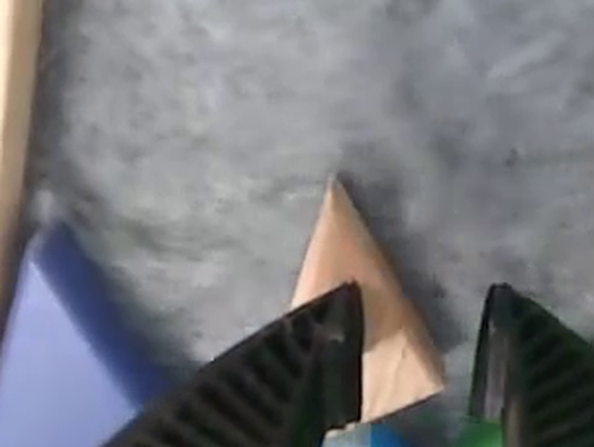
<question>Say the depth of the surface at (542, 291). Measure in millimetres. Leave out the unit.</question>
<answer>122</answer>
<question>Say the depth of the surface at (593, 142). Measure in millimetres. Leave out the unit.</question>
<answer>111</answer>
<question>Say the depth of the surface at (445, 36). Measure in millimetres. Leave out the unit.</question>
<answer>107</answer>
